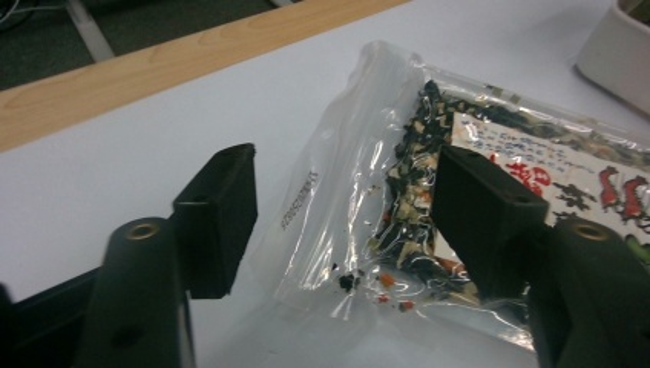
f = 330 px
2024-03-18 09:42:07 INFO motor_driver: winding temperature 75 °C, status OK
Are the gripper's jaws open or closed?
Open
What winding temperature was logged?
75 °C
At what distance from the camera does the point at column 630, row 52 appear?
About 22.7 centimeters
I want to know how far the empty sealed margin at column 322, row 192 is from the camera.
About 16.7 centimeters
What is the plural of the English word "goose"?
Geese
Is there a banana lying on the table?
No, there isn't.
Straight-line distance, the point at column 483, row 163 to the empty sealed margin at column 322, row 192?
About 8.5 centimeters
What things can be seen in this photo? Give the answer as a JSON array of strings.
["clear plastic bag of dried flakes with a printed label", "black gripper jaws", "white tabletop with a wooden edge", "white container, partly in view", "dark floor", "pale metal leg or bar"]
